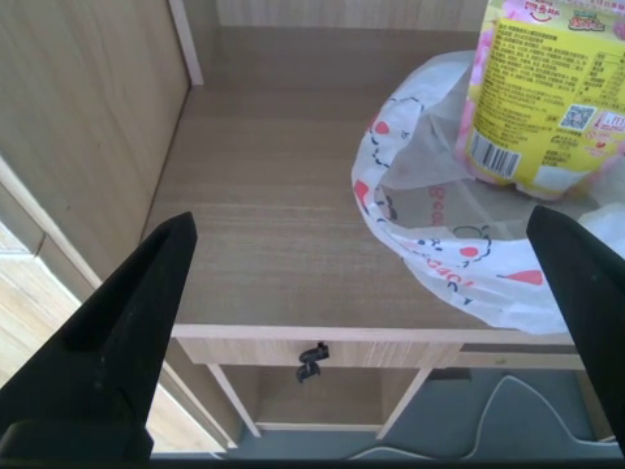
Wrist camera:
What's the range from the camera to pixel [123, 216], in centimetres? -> About 39.1 centimetres.
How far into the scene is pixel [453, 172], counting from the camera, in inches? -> Roughly 18.4 inches.
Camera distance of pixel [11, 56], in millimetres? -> I'd say 246 millimetres.
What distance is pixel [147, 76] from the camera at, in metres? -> 0.431 metres.
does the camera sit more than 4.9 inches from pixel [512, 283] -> Yes
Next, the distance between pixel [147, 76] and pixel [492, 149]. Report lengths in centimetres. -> The distance is about 35.4 centimetres.
